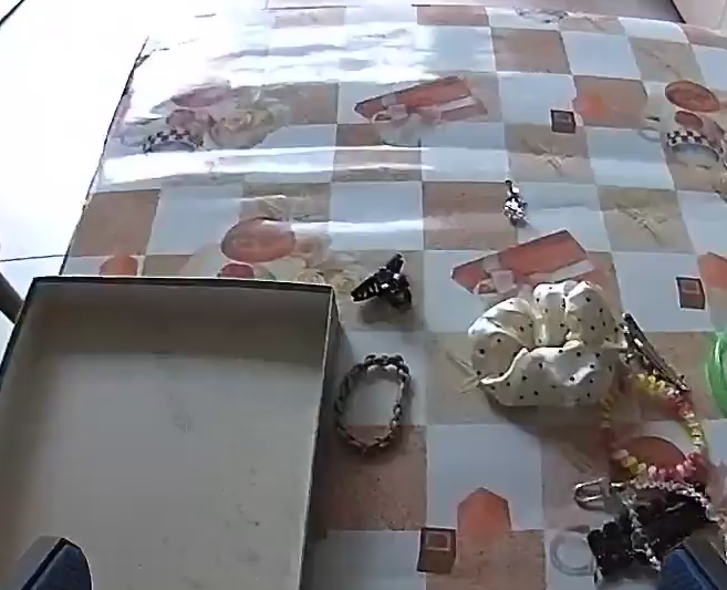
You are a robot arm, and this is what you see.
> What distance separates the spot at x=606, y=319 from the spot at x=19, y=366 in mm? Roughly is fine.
378
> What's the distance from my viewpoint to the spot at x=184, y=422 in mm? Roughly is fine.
403
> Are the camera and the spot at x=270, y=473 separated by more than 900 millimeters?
nope
